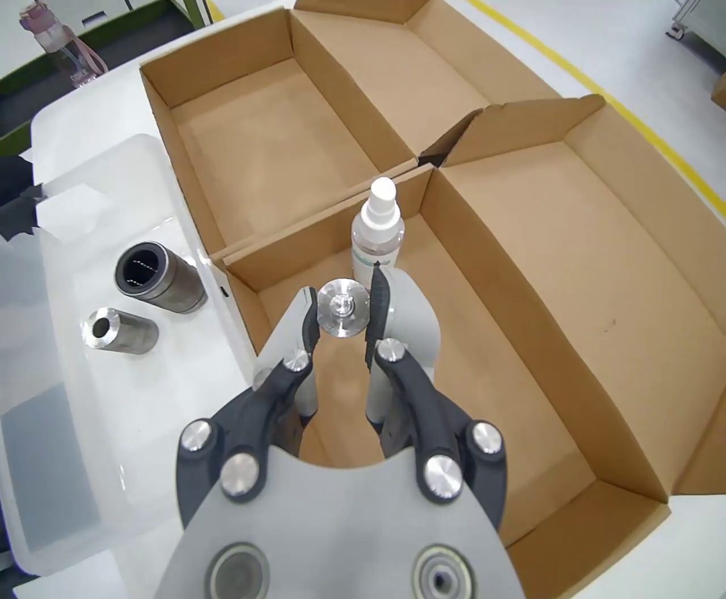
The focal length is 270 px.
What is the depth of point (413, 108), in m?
0.29
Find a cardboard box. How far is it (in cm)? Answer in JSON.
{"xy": [578, 340], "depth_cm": 19.8}
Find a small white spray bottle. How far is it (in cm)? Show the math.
Location: (376, 231)
Edges: (351, 232), (404, 232)
Apparent span = 404 - 351 = 53 px
Actual span: about 3.7 cm
Distance = focal length * actual span / apparent span = 270 * 3.7 / 53 = 18.8 cm
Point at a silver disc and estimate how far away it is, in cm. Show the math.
Location: (343, 304)
Edges: (343, 278), (343, 337)
Apparent span = 337 - 278 = 59 px
Actual span: about 2.7 cm
Distance = focal length * actual span / apparent span = 270 * 2.7 / 59 = 12.4 cm
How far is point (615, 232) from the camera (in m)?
0.26
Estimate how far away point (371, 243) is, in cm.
19.2
